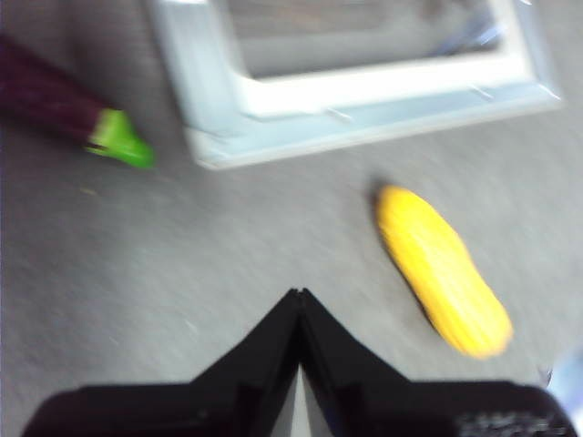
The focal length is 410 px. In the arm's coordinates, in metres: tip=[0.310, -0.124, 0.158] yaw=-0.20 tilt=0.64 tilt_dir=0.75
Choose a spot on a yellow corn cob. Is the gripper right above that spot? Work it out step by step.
Yellow corn cob: at (428, 250)
Going straight down, the gripper lands at: (209, 299)
Offset right in the image ≈ 0.138 m
Offset up in the image ≈ 0.029 m
Image right, in the arm's axes = (cos(yaw), sin(yaw)) = (cos(-0.20), sin(-0.20)) = (0.980, -0.199)
Image up, in the arm's axes = (-sin(yaw), cos(yaw)) = (0.199, 0.980)
Move = offset right × image right + offset up × image up = 0.138 × (0.980, -0.199) + 0.029 × (0.199, 0.980) = (0.141, 0.001) m
Target = tip + move = (0.310, -0.124) + (0.141, 0.001) = (0.451, -0.123) m
Distance to move = √(0.141² + 0.001²) = 0.141 m
Lined up (within 0.02 m)? 0.141 ≥ 0.02, so no
